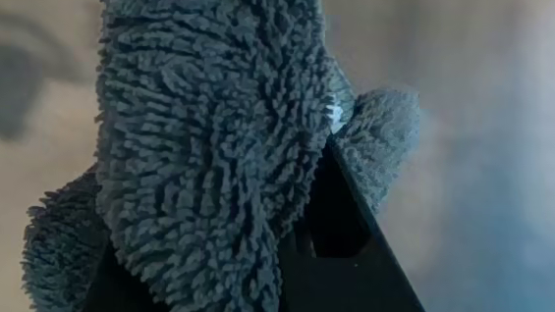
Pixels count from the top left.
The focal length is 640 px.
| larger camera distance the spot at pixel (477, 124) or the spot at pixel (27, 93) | The spot at pixel (477, 124). |
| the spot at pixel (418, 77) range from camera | 45.0 centimetres. |
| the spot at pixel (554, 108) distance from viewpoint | 51.2 centimetres. |
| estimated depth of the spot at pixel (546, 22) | 46.8 centimetres. |
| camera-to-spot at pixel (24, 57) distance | 33.7 centimetres. |
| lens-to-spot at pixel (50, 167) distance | 37.4 centimetres. |
